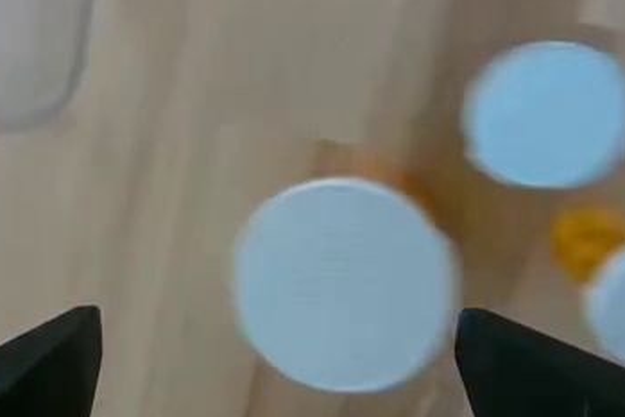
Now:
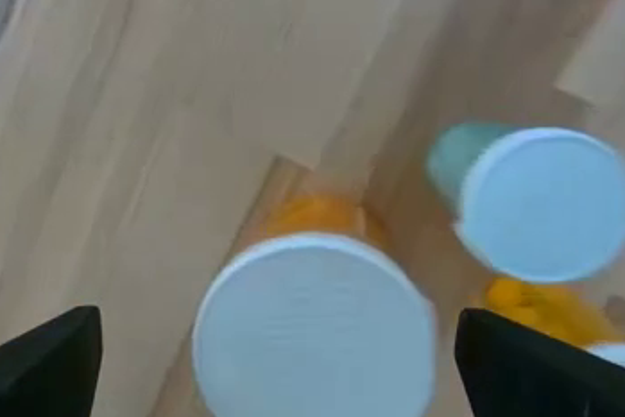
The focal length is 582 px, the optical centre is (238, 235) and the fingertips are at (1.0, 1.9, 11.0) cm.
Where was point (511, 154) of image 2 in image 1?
[510, 72]
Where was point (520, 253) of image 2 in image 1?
[535, 162]
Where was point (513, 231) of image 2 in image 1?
[520, 142]
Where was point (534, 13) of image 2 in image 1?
out of view
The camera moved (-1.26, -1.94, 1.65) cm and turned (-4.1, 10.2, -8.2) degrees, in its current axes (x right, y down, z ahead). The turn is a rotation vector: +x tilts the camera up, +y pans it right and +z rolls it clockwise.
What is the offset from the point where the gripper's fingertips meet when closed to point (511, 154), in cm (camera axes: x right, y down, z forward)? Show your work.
Same point in image 1: (510, 72)
Lens distortion: small
With the camera's turn undone = (510, 72) rotated by (4.1, -10.2, 8.2) degrees = (418, 71)
Shift in x = 418 − 511 = -93 px
Pixels from centre = 418 − 238 = 180 px
Depth = (focal length × move right − pixels from centre × move ahead) / shift = (582 × (-1.26) − 180 × 1.65) / (-93) = (-733.32 − 297) / (-93) = -1030.32 / (-93) = 11.1 cm
Right of the camera = (x − centre x) × depth / focal length = (511 − 238) × 11.1 / 582 = 5.2 cm
Down from the camera = (y − centre y) × depth / focal length = (154 − 235) × 11.1 / 582 = -1.5 cm
Offset = (right, down, depth) − fingertips = (5.2, -1.5, 11.1) − (1.0, 1.9, 11.0) = (4.2, -3.4, 0.1) cm
Would the fingertips close on that exact spot? no
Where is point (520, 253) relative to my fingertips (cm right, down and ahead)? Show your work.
Same point in image 1: (535, 162)
Lens distortion: small
With the camera's turn undone = (535, 162) rotated by (4.1, -10.2, 8.2) degrees = (426, 160)
Shift in x = 426 − 520 = -94 px
Pixels from centre = 426 − 238 = 188 px
Depth = (focal length × move right − pixels from centre × move ahead) / shift = (582 × (-1.26) − 188 × 1.65) / (-94) = (-733.32 − 310.2) / (-94) = -1043.52 / (-94) = 11.1 cm
Right of the camera = (x − centre x) × depth / focal length = (520 − 238) × 11.1 / 582 = 5.4 cm
Down from the camera = (y − centre y) × depth / focal length = (253 − 235) × 11.1 / 582 = 0.3 cm
Offset = (right, down, depth) − fingertips = (5.4, 0.3, 11.1) − (1.0, 1.9, 11.0) = (4.4, -1.6, 0.1) cm
Would the fingertips close on that exact spot? maybe
